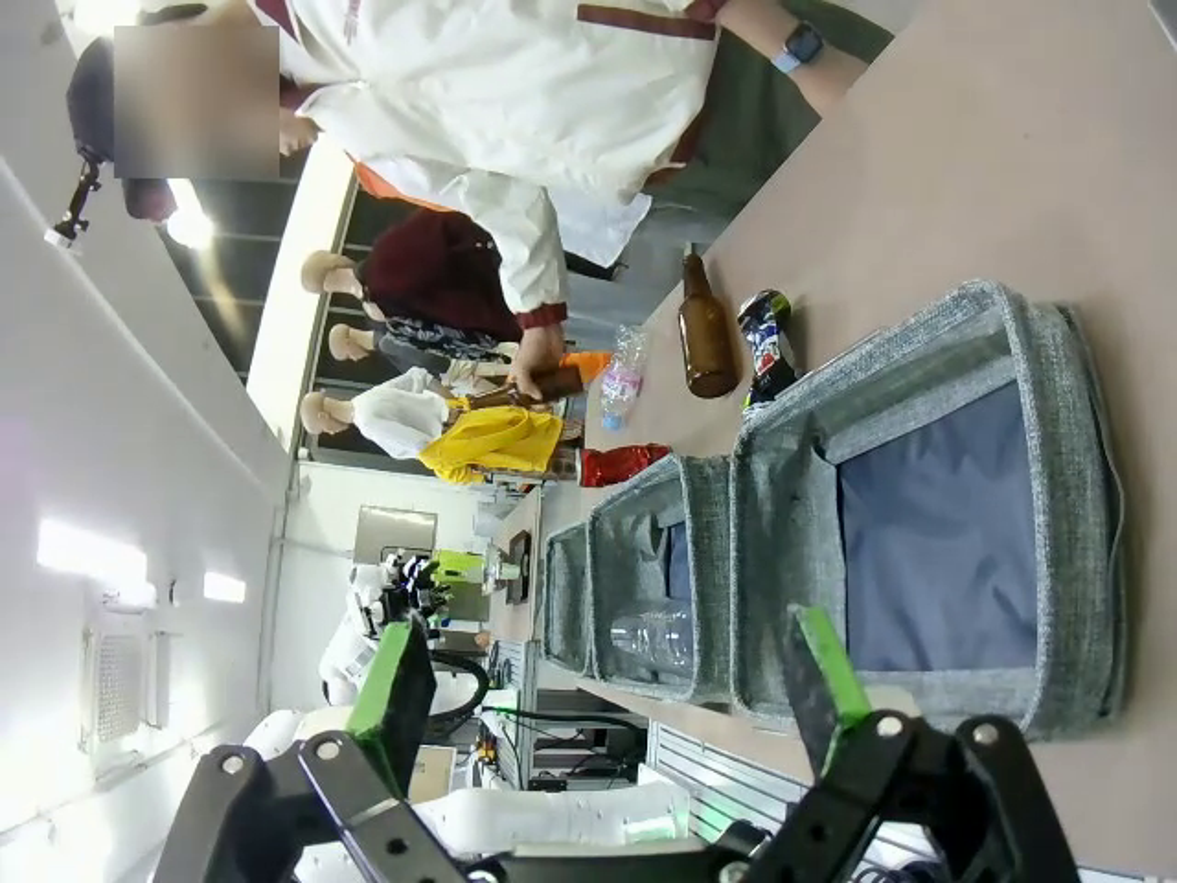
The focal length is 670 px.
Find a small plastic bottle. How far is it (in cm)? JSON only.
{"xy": [622, 376], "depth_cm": 102.3}
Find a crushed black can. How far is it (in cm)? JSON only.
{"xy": [765, 313], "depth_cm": 58.0}
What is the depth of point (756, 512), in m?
0.52
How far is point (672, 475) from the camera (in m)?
0.65
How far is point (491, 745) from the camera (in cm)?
252.2
